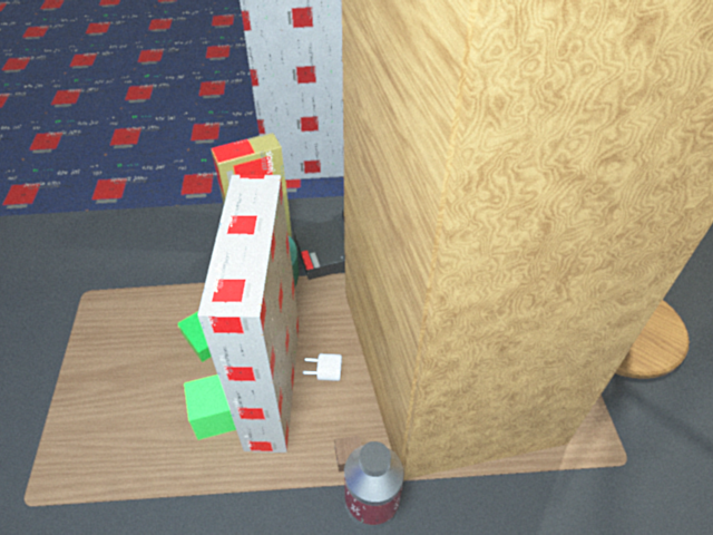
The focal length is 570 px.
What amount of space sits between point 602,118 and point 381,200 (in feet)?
0.693

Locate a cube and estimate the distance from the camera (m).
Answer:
(208, 408), 0.653 m

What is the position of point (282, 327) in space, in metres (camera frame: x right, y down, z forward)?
(-0.080, 0.064, 0.616)

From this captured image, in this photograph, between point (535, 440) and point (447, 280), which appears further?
point (535, 440)

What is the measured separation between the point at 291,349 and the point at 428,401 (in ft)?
0.759

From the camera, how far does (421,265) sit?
410 mm

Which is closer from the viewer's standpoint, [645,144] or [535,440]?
[645,144]

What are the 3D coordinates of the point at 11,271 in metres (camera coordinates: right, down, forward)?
(-0.533, 0.006, 0.856)

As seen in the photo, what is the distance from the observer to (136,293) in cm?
82.8

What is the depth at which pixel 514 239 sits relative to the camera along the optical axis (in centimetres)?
37.8

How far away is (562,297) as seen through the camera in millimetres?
443

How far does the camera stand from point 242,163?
768 millimetres

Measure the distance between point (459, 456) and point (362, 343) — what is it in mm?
188

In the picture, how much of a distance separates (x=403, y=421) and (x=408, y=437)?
0.021m

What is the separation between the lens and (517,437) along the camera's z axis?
634 millimetres

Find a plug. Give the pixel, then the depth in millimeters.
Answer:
[326,367], 726 millimeters

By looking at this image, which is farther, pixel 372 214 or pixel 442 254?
pixel 372 214

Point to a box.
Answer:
(253, 312)

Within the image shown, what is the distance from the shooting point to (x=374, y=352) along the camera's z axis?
0.670 m

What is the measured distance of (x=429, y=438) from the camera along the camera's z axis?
1.915 feet
